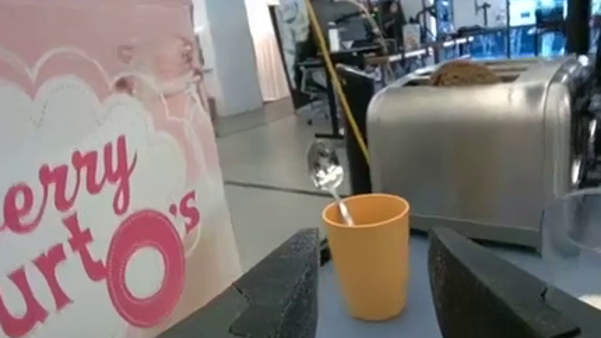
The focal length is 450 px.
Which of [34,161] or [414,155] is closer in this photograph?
[34,161]

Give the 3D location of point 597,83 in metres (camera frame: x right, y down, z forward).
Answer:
(0.367, -0.107, 0.525)

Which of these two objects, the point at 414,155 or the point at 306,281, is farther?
the point at 414,155

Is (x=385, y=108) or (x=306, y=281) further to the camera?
(x=385, y=108)

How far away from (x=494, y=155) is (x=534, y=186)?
2.12 inches

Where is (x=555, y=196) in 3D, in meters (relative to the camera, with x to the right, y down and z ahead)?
(0.274, 0.029, 0.460)

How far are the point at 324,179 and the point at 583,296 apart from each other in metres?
0.263

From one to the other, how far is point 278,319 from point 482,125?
1.552ft

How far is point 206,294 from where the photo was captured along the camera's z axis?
20.9 cm

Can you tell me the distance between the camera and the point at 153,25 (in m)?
0.185

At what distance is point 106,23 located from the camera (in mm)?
165

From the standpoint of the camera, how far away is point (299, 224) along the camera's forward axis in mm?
3215

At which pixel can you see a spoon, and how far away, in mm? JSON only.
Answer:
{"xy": [331, 187], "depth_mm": 453}

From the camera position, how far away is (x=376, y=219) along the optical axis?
1.468 feet

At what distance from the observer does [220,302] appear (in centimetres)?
6.8

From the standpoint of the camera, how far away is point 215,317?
0.064m

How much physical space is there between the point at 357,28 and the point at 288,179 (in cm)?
197.7

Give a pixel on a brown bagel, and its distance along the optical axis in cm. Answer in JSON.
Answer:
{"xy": [463, 73], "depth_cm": 52.7}

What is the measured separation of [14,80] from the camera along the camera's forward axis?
0.138 m
